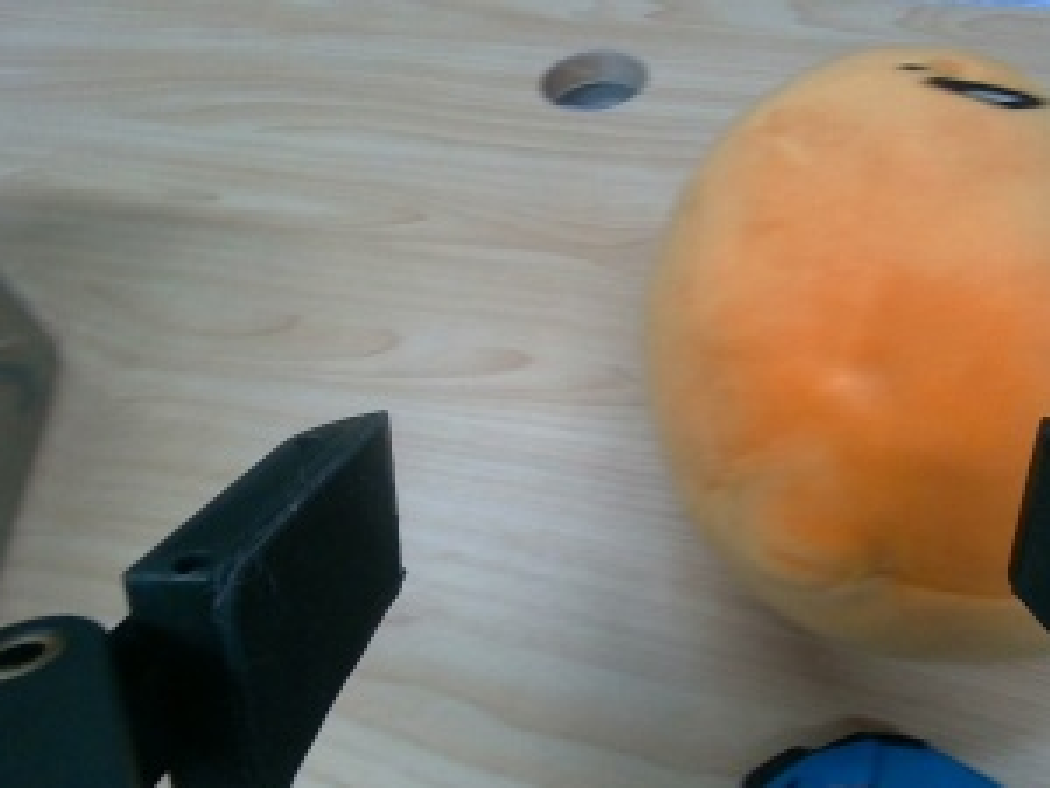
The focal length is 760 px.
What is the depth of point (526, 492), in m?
0.23
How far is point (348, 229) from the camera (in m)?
0.31
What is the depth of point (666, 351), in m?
0.16
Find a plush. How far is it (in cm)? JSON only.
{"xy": [911, 299], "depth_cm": 12.9}
